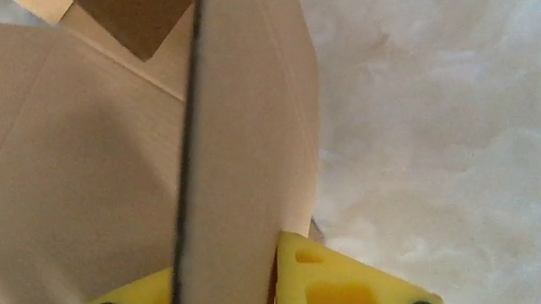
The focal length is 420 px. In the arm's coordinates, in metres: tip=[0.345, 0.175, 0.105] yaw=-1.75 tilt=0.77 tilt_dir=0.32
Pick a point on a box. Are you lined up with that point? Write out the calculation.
Box: pixel (65, 189)
Where the gripper would land if it went straight down: (356, 225)
Gap right in the picture ≈ -0.137 m
Gap up in the picture ≈ 0.015 m
Picture right, in the arm's axes = (cos(yaw), sin(yaw)) = (cos(-1.75), sin(-1.75)) = (-0.178, -0.984)
Picture up, in the arm's axes = (-sin(yaw), cos(yaw)) = (0.984, -0.178)
Move = gap right × picture right + gap up × picture up = -0.137 × (-0.178, -0.984) + 0.015 × (0.984, -0.178) = (0.039, 0.132) m
Goal = tip + move = (0.345, 0.175) + (0.039, 0.132) = (0.384, 0.307) m
Distance to move = √(0.039² + 0.132²) = 0.138 m
Lined up (within 0.02 m)? 0.138 ≥ 0.02, so no
